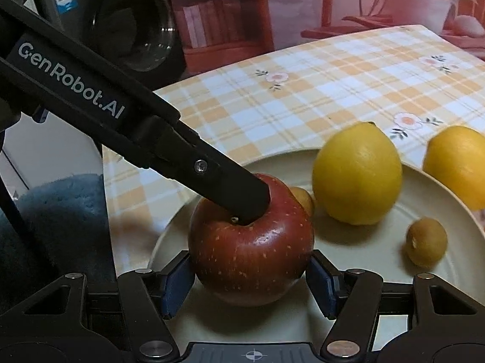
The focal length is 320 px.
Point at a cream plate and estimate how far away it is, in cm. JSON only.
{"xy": [372, 248], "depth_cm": 18.3}
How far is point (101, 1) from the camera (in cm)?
75.1
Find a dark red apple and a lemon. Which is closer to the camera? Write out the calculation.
Dark red apple: pixel (249, 265), depth ≈ 11.3 cm
Lemon: pixel (358, 167), depth ≈ 16.7 cm
Comparison: 11.3 < 16.7
Closer: dark red apple
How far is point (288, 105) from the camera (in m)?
0.323
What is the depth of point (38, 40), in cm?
6.1
